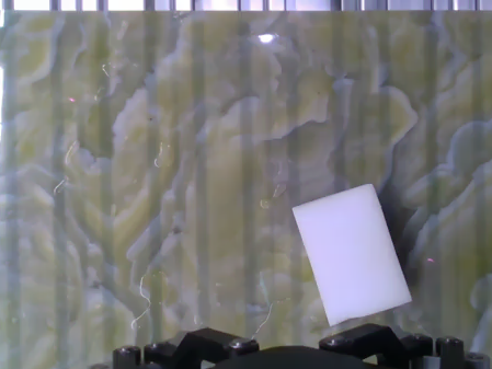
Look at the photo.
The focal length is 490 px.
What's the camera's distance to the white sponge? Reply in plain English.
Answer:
0.396 meters or so.
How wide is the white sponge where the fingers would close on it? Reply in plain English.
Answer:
The white sponge: about 0.067 meters.
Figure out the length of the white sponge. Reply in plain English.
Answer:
0.098 meters end to end.
